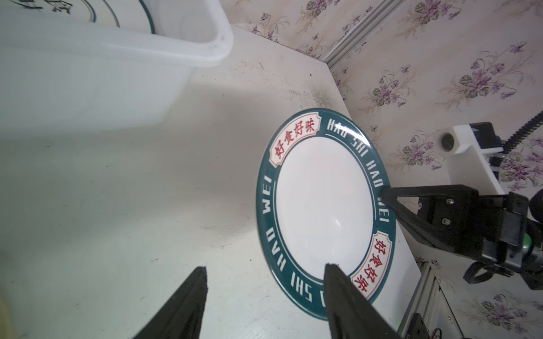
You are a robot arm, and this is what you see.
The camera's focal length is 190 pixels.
Taking depth into account, what's the distance between the spot at x=459, y=65 and the spot at x=97, y=110? (Unit: centimetres) Tell me briefly. Answer: Straight line: 77.5 centimetres.
Taking depth into account, what's the distance between the spot at x=146, y=323 and the spot at x=93, y=285? (Unit: centimetres) Tell me briefly. Answer: Straight line: 5.7 centimetres.
Taking depth into account, what's the distance between the spot at x=241, y=289 and the spot at x=422, y=266? (Unit: centimetres) Tell me briefly. Answer: Straight line: 65.7 centimetres.
Which is farther out, the spot at x=241, y=289 or the spot at x=146, y=323? Tell me briefly. Answer: The spot at x=241, y=289.
Which has the larger distance to the camera, the spot at x=422, y=266 or the spot at x=379, y=189? Answer in a sentence. Answer: I think the spot at x=422, y=266.
What distance separates the spot at x=97, y=110 from the camera? (Unit: centimetres) Answer in a sentence. Answer: It's 15.5 centimetres away.
